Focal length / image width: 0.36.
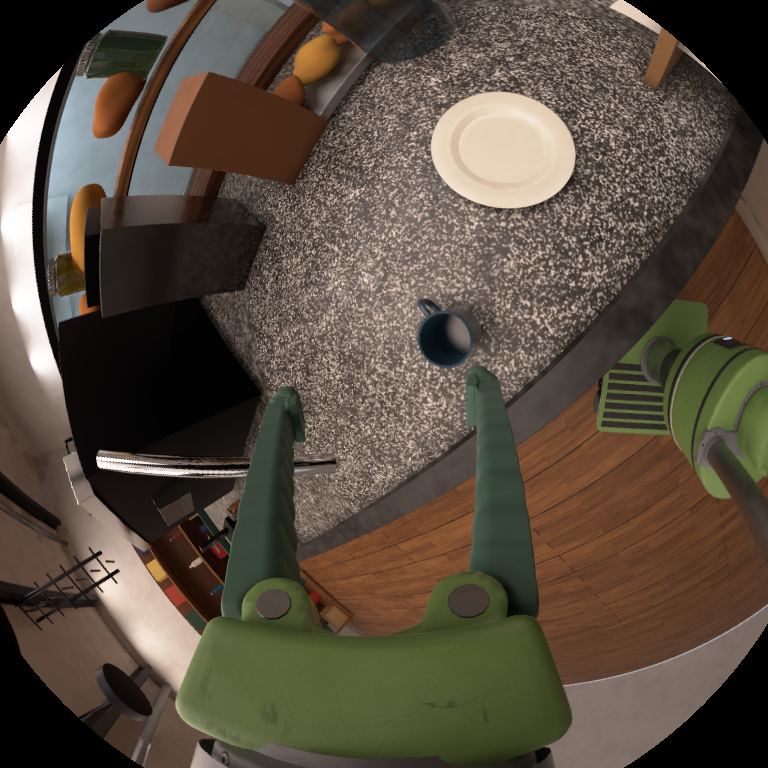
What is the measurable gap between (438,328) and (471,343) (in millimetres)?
118

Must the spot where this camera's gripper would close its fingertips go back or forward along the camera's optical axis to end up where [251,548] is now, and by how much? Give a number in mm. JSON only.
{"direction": "back", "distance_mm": 165}

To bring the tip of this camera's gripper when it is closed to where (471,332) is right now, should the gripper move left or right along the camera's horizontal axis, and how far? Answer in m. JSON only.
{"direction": "right", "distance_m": 0.129}

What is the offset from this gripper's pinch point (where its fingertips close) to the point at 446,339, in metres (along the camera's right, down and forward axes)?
(0.116, -0.094, 0.258)

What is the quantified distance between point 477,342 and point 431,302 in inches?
4.18

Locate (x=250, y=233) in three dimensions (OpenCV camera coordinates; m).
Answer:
(-0.368, -0.415, 0.611)

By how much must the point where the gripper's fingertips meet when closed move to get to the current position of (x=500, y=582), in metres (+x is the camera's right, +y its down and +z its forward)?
(0.030, 0.038, -0.183)

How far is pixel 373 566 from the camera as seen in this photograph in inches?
119.53

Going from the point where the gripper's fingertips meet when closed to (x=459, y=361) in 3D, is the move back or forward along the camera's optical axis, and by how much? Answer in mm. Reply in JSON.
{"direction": "forward", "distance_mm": 181}

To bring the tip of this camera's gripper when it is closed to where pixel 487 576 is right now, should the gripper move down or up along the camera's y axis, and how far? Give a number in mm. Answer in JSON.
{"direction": "down", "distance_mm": 34}

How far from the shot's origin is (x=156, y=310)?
0.755 metres

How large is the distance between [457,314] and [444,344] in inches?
4.50

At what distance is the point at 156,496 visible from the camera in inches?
26.24

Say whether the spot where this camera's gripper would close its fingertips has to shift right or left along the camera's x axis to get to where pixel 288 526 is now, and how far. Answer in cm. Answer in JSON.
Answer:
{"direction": "left", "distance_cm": 3.7}

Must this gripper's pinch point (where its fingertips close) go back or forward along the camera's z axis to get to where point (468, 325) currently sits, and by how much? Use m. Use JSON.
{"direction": "forward", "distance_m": 0.148}

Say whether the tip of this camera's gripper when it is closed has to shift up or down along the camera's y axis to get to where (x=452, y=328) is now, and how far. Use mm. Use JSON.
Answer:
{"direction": "up", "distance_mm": 113}

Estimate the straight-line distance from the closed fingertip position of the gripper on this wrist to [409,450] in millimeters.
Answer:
420

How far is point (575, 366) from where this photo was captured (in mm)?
355

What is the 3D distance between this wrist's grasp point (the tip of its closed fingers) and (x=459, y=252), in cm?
34.1

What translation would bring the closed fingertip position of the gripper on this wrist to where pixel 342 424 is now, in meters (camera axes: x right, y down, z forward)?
(-0.109, 0.095, 0.476)
